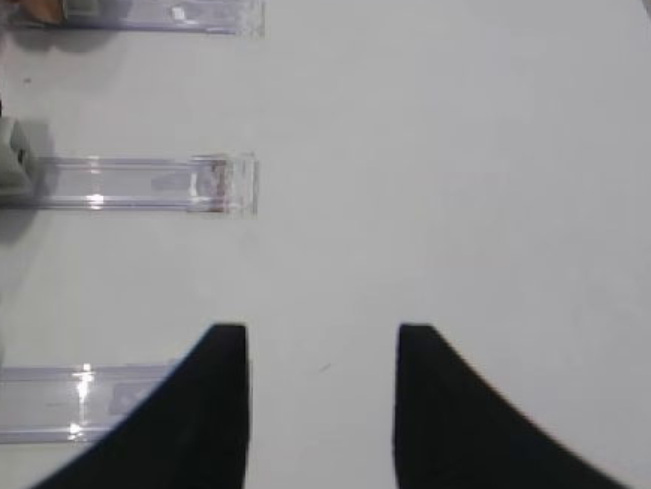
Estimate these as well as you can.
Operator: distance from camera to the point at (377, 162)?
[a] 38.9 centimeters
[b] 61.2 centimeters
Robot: [a] 38.9 centimeters
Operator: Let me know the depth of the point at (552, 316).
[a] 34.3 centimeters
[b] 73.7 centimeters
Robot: [a] 34.3 centimeters
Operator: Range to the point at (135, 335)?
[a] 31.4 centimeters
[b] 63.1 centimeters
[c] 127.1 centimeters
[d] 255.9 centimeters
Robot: [a] 31.4 centimeters
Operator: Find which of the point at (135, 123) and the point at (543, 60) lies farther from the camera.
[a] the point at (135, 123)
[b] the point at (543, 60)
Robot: [b] the point at (543, 60)
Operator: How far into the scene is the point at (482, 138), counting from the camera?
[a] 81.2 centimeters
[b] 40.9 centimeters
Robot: [b] 40.9 centimeters
